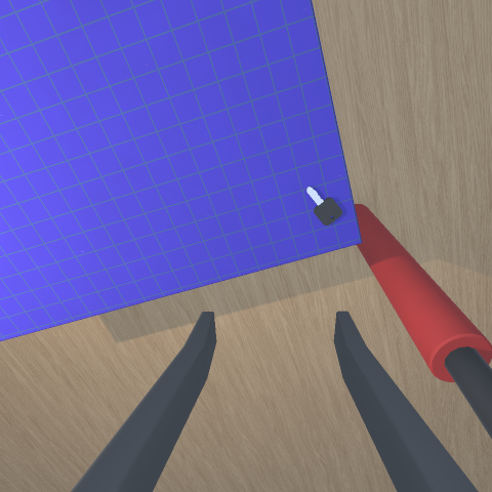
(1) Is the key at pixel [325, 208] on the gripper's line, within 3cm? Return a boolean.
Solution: false
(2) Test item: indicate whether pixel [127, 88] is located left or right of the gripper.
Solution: left
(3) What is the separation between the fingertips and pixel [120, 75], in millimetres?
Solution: 325
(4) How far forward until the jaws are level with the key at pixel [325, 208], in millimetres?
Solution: 266
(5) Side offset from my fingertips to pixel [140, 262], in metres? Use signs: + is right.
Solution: -0.170
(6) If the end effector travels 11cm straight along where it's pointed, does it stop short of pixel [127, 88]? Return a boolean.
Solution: true
